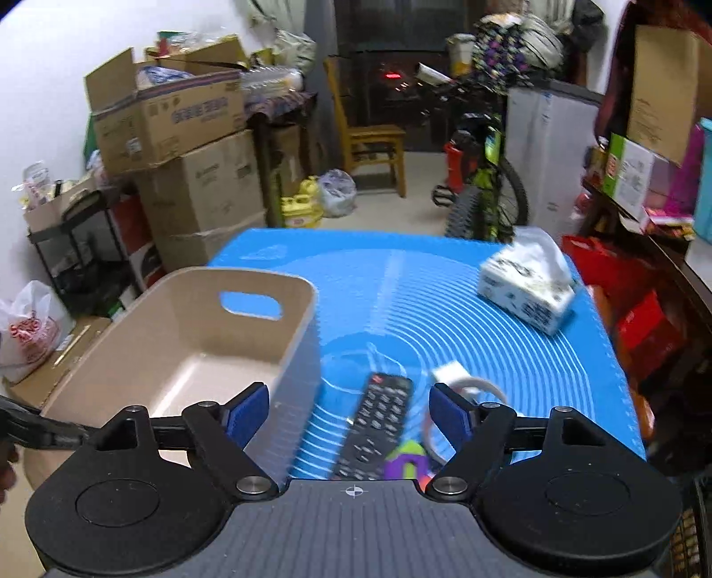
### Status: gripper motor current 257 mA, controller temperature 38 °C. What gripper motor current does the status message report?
257 mA

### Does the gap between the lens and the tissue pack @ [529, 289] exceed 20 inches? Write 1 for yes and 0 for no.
0

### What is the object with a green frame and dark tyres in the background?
A bicycle

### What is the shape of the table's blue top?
Rectangular

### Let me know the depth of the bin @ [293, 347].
10 inches

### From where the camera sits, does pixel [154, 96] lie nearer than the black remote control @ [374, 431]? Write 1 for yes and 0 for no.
0

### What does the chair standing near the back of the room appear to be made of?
The chair appears to be made of wood.

